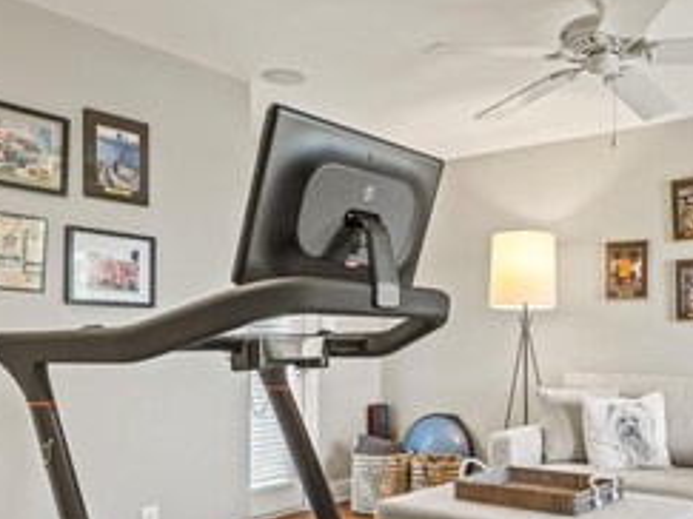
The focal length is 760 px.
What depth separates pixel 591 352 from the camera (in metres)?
4.73

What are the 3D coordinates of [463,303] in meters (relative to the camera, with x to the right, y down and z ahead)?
(0.88, 0.35, 5.49)

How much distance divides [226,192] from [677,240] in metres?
2.59

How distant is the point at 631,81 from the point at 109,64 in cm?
219

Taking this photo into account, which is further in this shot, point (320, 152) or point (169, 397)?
point (169, 397)

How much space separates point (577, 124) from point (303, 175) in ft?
11.4

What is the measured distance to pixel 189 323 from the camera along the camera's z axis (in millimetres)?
1621

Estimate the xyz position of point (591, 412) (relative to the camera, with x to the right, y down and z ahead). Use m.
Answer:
(1.31, 0.81, 3.83)

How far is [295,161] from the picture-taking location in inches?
60.4

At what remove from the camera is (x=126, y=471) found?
337cm

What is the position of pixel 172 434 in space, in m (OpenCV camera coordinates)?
(-0.78, 0.83, 3.56)

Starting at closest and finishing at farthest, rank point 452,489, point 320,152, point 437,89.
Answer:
point 320,152 < point 452,489 < point 437,89

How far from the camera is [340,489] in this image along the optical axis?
18.2 feet

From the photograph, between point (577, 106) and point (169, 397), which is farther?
point (577, 106)

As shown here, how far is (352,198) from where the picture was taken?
1.61 metres

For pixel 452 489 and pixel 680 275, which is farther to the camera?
pixel 680 275

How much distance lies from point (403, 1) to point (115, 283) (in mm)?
1680

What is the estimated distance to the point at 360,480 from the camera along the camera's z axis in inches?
196

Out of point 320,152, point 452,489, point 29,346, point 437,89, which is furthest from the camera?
point 437,89

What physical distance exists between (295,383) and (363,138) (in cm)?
400

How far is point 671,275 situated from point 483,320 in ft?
4.59

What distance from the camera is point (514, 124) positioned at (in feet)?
15.3

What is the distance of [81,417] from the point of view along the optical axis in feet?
10.7
